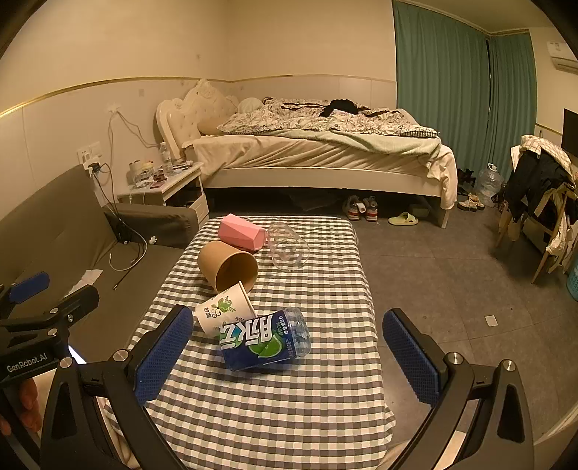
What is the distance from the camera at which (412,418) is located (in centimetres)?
50.1

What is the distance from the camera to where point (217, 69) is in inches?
79.96

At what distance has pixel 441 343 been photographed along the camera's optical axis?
0.731 metres

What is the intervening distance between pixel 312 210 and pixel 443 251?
3.323ft

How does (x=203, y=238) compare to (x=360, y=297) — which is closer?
(x=360, y=297)

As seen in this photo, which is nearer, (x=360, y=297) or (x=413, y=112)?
(x=360, y=297)

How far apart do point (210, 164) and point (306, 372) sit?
1.504m

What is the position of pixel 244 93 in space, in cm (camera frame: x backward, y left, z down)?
(-248.7, 57.2, -181.5)

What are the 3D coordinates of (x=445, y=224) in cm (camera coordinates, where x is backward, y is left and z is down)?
(-145.5, -120.6, -8.7)

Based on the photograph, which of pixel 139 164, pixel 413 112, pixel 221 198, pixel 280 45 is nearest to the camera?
pixel 139 164

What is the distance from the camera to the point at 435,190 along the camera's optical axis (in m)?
1.335

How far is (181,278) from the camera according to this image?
42.4 centimetres

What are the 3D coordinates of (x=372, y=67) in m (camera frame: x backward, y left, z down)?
(-2.090, -1.008, -2.051)

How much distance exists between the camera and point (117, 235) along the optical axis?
2.991ft

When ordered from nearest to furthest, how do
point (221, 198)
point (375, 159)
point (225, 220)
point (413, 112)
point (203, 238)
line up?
1. point (225, 220)
2. point (203, 238)
3. point (375, 159)
4. point (221, 198)
5. point (413, 112)

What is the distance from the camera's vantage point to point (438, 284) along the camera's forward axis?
102.0cm

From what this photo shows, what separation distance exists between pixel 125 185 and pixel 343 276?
139.0 cm

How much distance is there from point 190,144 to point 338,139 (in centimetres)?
103.0

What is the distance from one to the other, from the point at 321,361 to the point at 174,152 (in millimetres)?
1620

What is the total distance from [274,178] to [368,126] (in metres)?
0.738

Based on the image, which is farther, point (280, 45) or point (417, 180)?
point (280, 45)

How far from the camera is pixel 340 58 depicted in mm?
2096

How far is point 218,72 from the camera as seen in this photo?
2061mm
